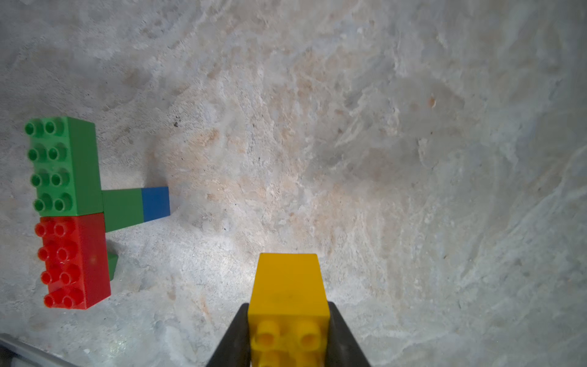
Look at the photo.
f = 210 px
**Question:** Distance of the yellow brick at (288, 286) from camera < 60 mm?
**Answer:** no

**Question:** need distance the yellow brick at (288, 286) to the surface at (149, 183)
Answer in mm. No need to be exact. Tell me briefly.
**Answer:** Looks like 221 mm.

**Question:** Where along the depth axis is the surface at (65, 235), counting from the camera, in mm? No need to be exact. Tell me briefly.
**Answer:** It's roughly 142 mm from the lens.

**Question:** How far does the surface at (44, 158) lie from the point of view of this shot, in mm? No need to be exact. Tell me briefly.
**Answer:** Depth: 142 mm.

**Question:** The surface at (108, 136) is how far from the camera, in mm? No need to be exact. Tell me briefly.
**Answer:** Looks like 243 mm.

